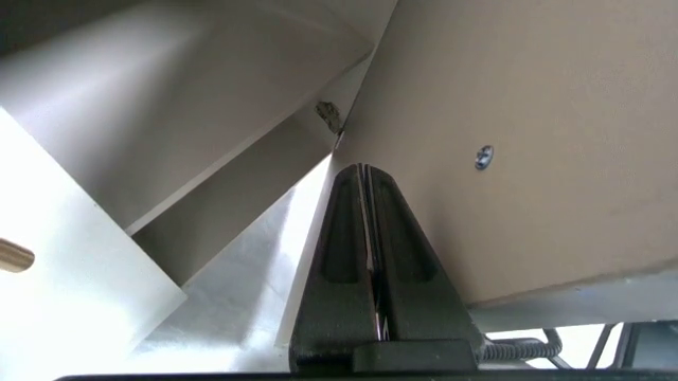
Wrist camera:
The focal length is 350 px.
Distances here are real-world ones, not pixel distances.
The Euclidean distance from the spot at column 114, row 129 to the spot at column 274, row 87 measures 164 mm.
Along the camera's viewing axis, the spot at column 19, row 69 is 295 mm out.
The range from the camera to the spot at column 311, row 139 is 693 mm.
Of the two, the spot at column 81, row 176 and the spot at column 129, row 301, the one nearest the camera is the spot at column 81, row 176.
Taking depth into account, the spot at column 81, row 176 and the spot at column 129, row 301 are 171 mm apart.
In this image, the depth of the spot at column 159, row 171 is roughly 309 mm.
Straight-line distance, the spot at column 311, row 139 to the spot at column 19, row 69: 456 mm.
